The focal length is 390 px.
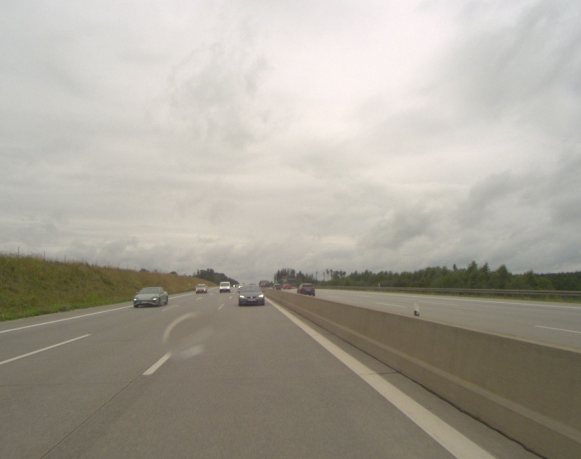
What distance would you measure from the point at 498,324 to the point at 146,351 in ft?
44.6

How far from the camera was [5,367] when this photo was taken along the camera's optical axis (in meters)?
7.60

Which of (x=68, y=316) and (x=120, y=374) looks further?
(x=68, y=316)

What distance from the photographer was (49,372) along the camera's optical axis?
7113 mm

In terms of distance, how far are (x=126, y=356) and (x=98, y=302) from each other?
28368 millimetres

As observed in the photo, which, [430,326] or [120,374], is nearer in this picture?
[120,374]

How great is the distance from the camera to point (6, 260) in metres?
31.0

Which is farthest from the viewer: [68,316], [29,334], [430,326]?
[68,316]

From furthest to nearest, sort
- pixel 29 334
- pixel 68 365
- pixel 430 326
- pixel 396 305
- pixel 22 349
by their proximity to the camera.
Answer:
pixel 396 305 > pixel 430 326 > pixel 29 334 > pixel 22 349 > pixel 68 365

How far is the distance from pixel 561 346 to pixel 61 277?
40.5 metres

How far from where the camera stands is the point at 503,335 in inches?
518

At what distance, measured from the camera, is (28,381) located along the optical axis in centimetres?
642

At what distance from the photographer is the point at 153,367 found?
7412mm

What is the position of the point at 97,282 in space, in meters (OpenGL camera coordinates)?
(-23.75, -6.35, -45.32)

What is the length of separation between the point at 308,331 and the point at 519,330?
7433mm

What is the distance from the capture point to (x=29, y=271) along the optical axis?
32.1m

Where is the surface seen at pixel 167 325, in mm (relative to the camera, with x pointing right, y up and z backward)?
(-5054, -3879, -15091)

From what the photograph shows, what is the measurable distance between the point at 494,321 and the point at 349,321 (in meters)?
10.3

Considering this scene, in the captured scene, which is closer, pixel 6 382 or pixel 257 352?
pixel 6 382

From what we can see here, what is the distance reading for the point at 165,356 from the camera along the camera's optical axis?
8.61 meters

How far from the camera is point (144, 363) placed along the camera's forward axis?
791cm

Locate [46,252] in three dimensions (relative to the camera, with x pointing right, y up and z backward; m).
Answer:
(-26.17, -2.35, -39.40)

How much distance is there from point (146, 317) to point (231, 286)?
49.0 m
